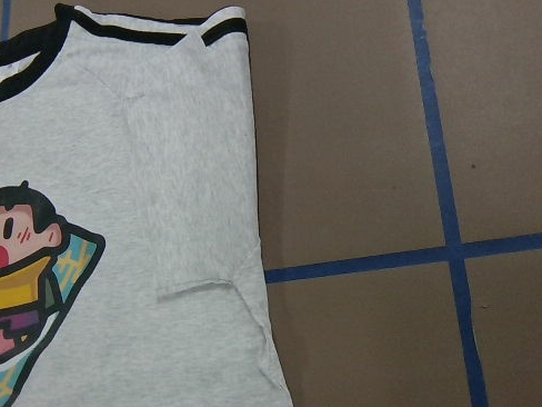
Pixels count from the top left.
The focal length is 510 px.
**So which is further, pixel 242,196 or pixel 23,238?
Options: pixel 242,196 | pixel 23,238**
pixel 23,238

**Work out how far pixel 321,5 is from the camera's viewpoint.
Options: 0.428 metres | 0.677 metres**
0.428 metres

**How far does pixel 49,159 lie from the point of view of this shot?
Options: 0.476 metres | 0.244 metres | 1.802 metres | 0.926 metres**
0.476 metres

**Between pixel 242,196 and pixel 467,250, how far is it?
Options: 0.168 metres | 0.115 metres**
0.168 metres

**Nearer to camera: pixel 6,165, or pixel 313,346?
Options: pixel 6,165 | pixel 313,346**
pixel 313,346

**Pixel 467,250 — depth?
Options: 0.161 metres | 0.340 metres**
0.340 metres

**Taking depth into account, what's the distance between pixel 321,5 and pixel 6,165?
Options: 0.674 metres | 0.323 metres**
0.323 metres

